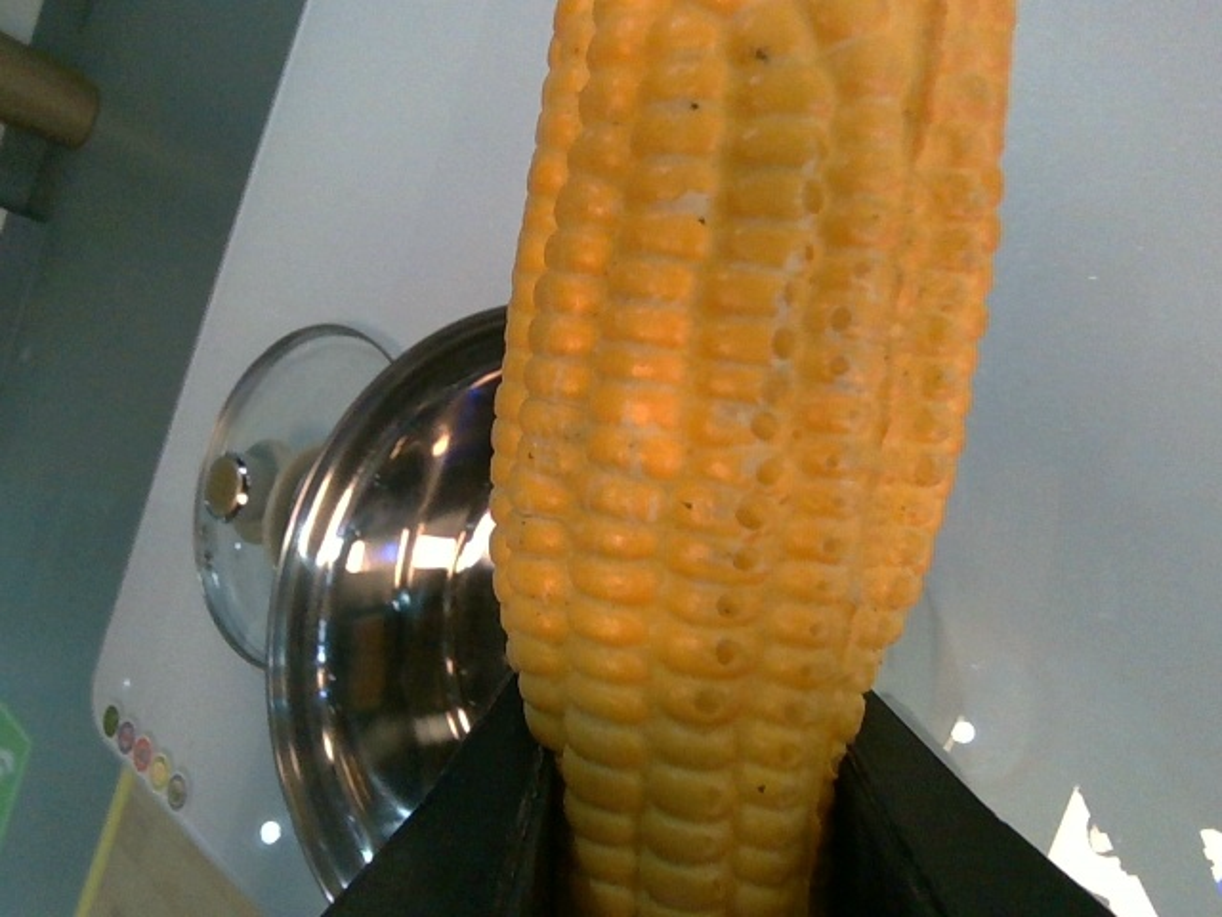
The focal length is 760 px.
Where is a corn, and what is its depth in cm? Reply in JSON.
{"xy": [757, 247], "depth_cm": 6.3}
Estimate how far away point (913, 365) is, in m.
0.067
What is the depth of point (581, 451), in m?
0.068
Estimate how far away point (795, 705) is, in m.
0.067
